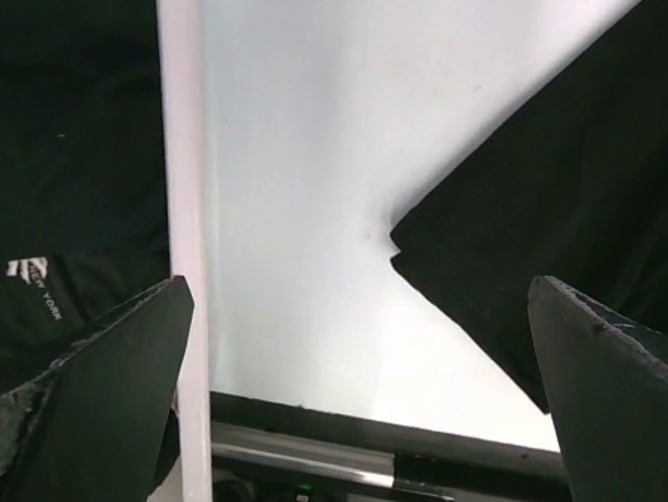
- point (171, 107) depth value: 21.2 centimetres
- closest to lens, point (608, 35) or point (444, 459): Point (608, 35)
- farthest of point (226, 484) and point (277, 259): Point (226, 484)
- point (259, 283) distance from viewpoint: 35.3 centimetres
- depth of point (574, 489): 12.0 centimetres
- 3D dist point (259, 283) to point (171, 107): 15.8 centimetres
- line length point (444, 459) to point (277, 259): 17.8 centimetres
